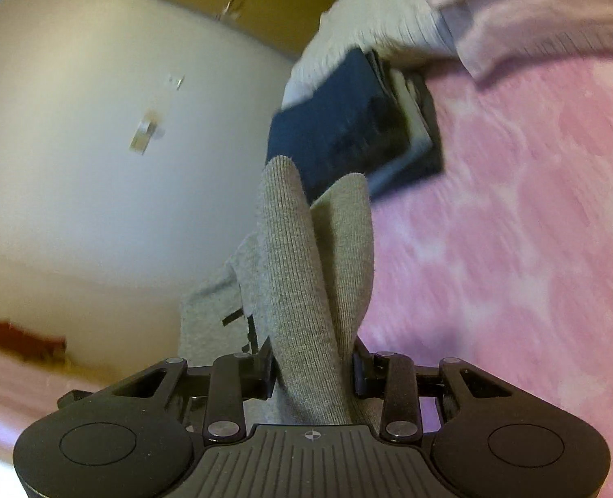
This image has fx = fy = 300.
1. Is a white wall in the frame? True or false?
True.
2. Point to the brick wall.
I can't see the brick wall here.
